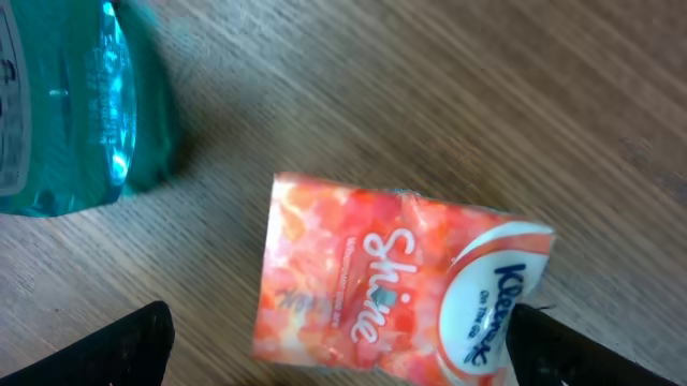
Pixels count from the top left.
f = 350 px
Question: Hey, is the hand aimed at the green bottle to within about 4 centimetres? Write 1 for yes and 0 for no.
Answer: 0

Question: To aim at the red packet, must I shift up or down in what my camera sees?
Answer: Up

Question: how far ahead along the gripper direction is the green bottle
Report lengths in cm. A rough figure will do. Spell it out.
Answer: Three centimetres

